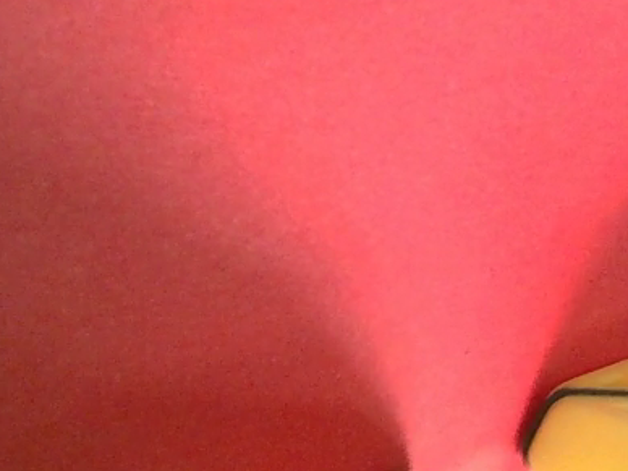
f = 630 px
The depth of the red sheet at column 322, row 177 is 7.1 centimeters.
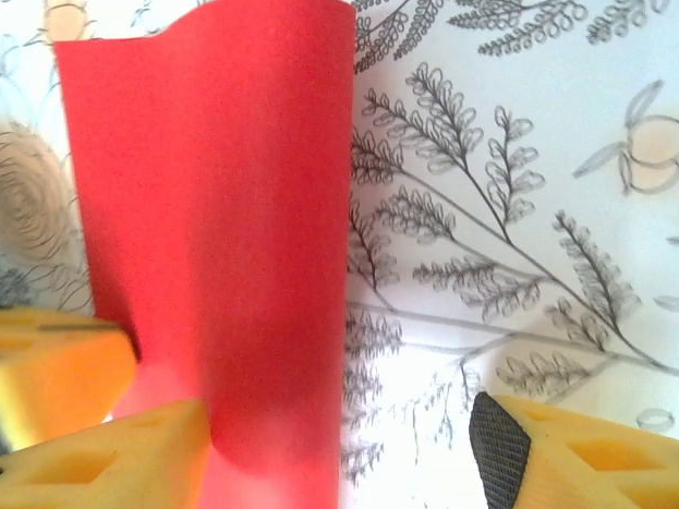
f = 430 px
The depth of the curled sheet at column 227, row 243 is 9.4 centimeters.
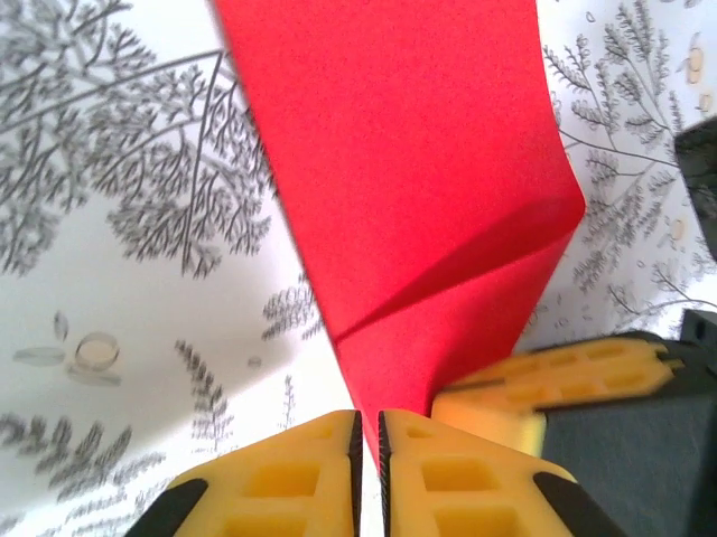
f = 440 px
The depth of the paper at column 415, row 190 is 11.9 centimeters.
